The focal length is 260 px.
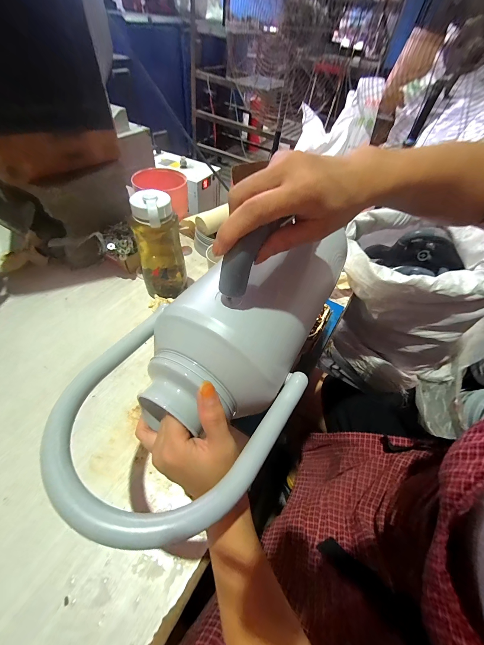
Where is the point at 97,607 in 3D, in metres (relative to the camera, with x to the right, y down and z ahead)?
(-0.156, 0.308, 0.276)

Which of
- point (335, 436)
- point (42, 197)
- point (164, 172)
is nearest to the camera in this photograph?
point (42, 197)

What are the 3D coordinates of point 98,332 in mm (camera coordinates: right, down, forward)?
(-286, 20, 509)

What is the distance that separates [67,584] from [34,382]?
0.29m

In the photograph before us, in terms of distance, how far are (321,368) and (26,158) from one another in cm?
96.8

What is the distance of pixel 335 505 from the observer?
18.23 inches

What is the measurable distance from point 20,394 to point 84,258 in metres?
0.34

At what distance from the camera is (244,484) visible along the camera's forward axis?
19.3cm

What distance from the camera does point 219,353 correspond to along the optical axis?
0.22m

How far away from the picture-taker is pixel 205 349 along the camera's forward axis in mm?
222

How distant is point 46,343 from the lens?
485 mm

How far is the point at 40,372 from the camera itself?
44.3 cm

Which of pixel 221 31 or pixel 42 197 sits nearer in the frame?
pixel 42 197

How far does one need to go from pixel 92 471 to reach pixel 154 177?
721mm

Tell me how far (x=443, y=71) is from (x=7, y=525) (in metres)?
1.89

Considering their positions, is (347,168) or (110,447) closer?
(347,168)

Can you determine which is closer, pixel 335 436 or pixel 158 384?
pixel 158 384

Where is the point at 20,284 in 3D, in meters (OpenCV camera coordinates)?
(-0.497, -0.085, 0.573)

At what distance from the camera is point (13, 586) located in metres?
0.28

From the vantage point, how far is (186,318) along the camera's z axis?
0.764 feet

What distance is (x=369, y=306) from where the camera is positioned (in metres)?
0.60

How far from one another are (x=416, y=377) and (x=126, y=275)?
804 millimetres

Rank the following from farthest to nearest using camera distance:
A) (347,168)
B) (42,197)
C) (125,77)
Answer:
(125,77)
(42,197)
(347,168)
